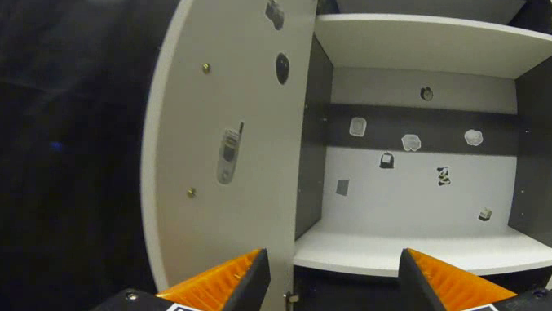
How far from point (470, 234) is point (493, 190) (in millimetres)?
136

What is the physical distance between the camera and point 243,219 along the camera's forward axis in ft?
0.791

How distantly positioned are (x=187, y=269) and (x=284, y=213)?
0.183 metres

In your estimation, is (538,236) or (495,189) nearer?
(538,236)

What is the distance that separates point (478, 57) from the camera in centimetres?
37.7

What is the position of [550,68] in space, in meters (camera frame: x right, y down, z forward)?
(0.503, -0.181, 0.249)

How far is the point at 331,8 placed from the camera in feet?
1.545

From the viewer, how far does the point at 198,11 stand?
5.86 inches

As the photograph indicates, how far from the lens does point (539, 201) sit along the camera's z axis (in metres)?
0.297

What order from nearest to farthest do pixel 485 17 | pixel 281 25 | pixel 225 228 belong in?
pixel 225 228 < pixel 281 25 < pixel 485 17

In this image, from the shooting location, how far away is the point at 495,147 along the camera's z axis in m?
0.450

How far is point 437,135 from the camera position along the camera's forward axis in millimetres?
508

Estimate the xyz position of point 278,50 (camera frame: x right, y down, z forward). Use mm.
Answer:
(-2, -132, 270)

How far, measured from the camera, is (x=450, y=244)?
393mm

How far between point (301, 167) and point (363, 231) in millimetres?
243

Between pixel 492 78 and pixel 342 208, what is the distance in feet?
1.754

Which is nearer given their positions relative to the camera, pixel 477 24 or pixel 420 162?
pixel 477 24

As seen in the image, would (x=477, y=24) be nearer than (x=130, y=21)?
Yes

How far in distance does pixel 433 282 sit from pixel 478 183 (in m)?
0.544

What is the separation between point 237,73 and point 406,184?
49.0 centimetres

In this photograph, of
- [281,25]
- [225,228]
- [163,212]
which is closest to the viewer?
[163,212]

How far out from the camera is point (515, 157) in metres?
0.423

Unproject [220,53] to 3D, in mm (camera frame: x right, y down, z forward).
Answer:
(-46, -86, 183)
